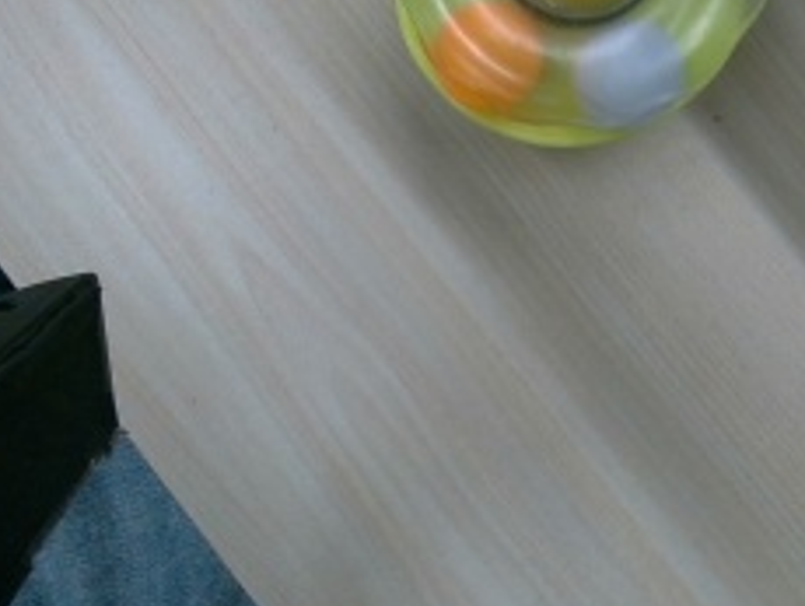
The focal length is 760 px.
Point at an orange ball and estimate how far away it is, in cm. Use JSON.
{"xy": [488, 54], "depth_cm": 17.3}
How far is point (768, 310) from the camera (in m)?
0.22
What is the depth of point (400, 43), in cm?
22.6
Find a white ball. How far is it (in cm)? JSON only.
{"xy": [631, 61], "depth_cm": 16.8}
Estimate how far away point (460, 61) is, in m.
0.17
